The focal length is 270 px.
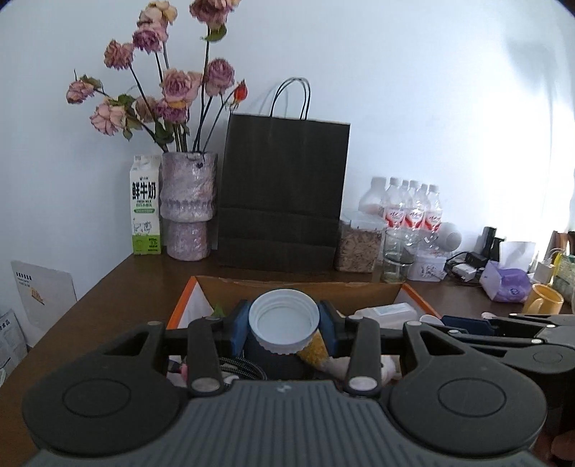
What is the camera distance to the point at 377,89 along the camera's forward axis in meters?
0.579

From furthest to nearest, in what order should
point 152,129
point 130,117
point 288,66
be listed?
point 288,66, point 152,129, point 130,117

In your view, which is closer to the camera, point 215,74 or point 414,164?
point 215,74

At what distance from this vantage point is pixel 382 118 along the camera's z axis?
23.78 inches

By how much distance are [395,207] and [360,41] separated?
45.2 centimetres

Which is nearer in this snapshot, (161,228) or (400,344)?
(400,344)

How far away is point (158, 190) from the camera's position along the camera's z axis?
55.8cm

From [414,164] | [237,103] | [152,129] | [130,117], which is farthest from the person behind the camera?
[414,164]

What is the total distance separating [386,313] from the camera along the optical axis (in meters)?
0.324

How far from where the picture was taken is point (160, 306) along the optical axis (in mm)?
405

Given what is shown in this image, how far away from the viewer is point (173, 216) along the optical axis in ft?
1.769

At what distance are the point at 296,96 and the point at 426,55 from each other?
408mm

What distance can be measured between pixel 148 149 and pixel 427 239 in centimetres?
78.0

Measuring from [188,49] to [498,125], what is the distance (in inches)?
37.28

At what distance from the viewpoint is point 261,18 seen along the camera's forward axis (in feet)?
1.663

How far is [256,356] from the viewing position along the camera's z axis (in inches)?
11.29

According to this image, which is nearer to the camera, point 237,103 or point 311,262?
point 237,103

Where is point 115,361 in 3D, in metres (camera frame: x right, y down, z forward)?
(-0.049, 0.035, 0.060)

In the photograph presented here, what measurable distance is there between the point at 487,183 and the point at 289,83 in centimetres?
66.7

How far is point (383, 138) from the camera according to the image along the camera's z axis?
622 millimetres

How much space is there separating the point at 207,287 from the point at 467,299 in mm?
556

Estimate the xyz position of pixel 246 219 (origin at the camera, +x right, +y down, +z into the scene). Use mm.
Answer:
(-81, -44, 566)

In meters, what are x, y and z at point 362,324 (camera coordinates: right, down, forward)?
(0.030, 0.032, 0.096)
